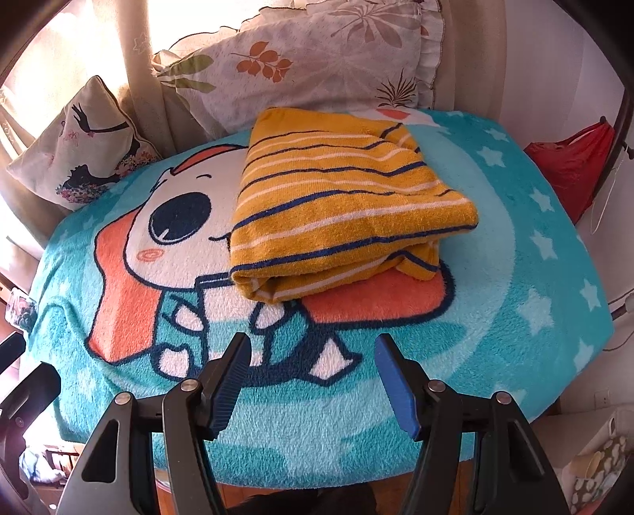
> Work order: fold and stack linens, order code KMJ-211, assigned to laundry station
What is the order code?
KMJ-211
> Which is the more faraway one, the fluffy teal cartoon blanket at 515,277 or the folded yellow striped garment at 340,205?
fluffy teal cartoon blanket
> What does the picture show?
Two black grippers reach toward a folded yellow striped cloth on a teal cartoon blanket, with pillows behind it.
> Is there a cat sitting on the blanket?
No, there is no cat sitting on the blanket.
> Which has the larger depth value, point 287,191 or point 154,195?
point 154,195
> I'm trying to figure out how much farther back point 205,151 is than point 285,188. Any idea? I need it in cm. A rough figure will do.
19
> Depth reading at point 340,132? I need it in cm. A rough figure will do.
24
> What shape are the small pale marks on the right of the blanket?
They are star-shaped.
